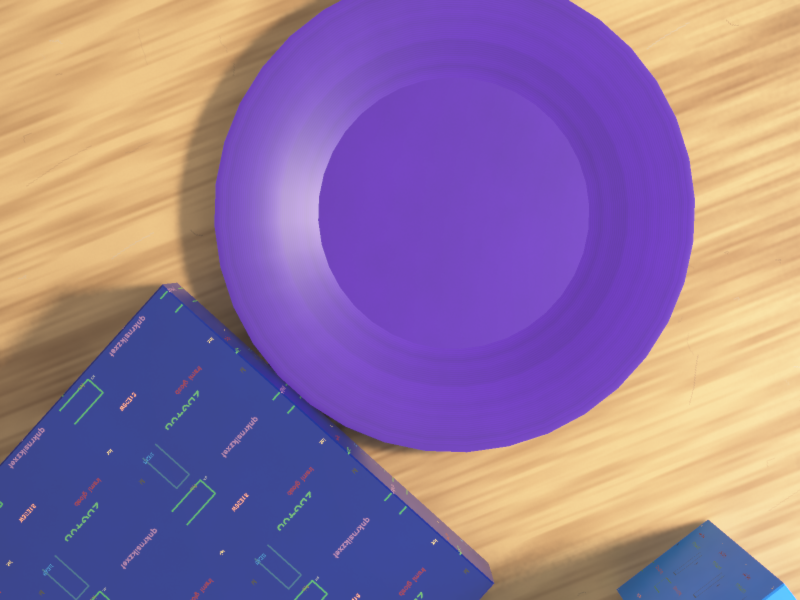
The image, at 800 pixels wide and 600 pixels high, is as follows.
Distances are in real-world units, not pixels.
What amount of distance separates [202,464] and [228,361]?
0.164 ft

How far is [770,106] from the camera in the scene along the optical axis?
0.847 metres

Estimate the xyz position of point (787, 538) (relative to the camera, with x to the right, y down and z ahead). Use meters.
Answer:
(0.195, 0.120, 0.853)

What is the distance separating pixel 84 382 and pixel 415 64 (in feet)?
0.737

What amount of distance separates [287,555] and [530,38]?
27.7 cm

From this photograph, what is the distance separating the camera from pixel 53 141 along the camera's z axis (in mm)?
847

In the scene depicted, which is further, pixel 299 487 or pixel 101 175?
pixel 101 175

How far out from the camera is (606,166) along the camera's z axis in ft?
2.755

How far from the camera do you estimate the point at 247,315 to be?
2.723ft

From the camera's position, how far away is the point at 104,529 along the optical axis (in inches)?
31.37

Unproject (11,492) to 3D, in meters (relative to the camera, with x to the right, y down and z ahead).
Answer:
(-0.183, 0.091, 0.796)

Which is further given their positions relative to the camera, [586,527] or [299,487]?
[586,527]

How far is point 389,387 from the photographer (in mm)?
838

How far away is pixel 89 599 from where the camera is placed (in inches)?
31.41

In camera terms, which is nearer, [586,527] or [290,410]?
[290,410]

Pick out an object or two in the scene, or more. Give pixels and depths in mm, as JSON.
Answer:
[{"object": "plate", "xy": [454, 217], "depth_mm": 844}]

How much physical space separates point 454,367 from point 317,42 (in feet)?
0.570

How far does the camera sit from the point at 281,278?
83.7cm
